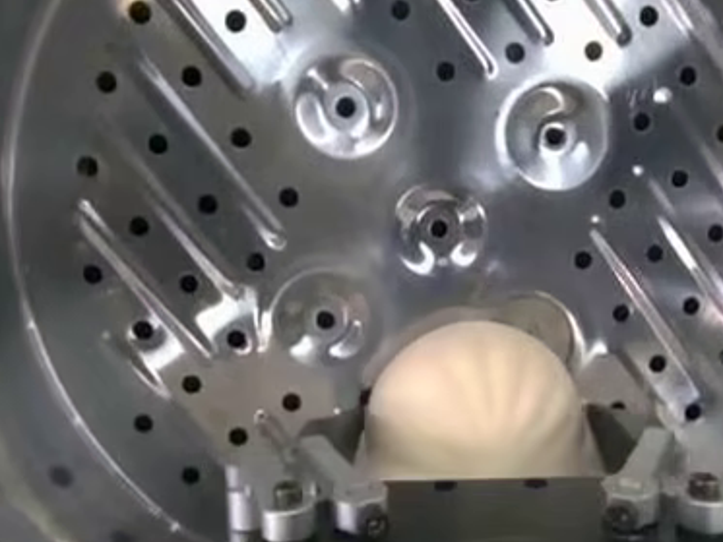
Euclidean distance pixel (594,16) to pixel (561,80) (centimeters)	2.5
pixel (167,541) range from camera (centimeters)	23.3
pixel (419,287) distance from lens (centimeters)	22.6
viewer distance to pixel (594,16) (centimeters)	21.4
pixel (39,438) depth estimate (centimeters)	22.2
